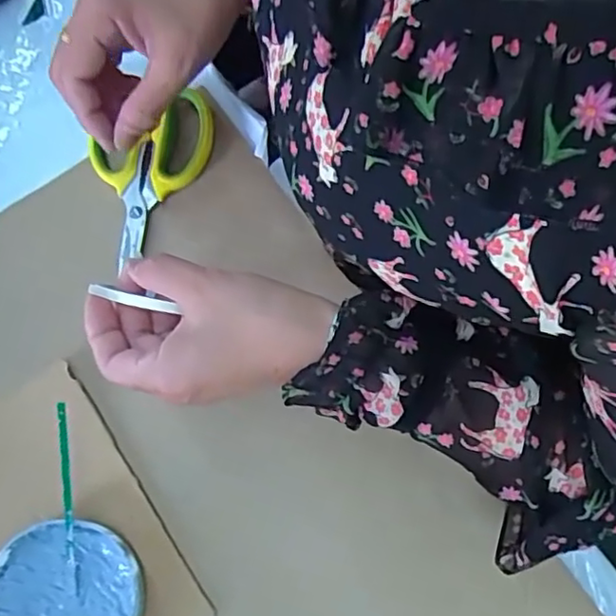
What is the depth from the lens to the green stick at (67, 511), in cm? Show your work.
Edge pixels: (60, 402), (75, 594)
True size parallel to the image plane: about 12.4 cm
Size in the image = sqrt((75 - 60)^2 + (594 - 402)^2) = 193 px
Focal length: about 620 px
Distance from the camera = focal length * true size / size in the image = 620 * 12.4 / 193 = 39.8 cm
